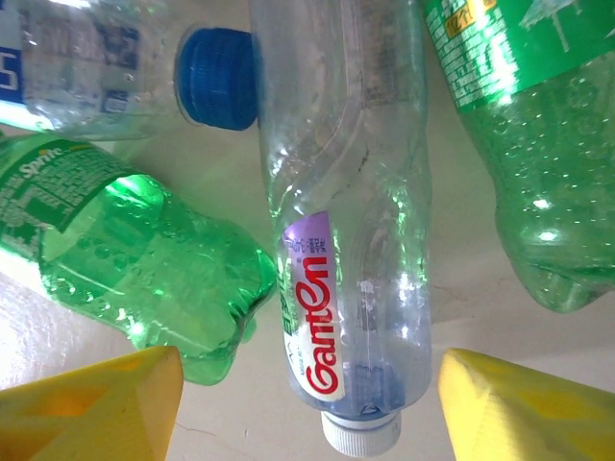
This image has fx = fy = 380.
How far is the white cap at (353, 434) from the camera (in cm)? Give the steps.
Actual size ≈ 2.9 cm
Endpoints: (324, 434), (400, 434)
Apparent size = 400 − 324 = 76 px
Distance from the camera = focal length × actual size / apparent size = 380 × 2.9 / 76 = 14.5 cm
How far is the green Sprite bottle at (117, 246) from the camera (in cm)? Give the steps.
Actual size ≈ 5.7 cm
Endpoints: (80, 313), (155, 180)
Apparent size = √((155 − 80)² + (313 − 180)²) = 153 px
Distance from the camera = focal length × actual size / apparent size = 380 × 5.7 / 153 = 14.2 cm
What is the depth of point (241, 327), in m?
0.14
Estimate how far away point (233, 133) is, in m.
0.16
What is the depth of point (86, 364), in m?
0.22
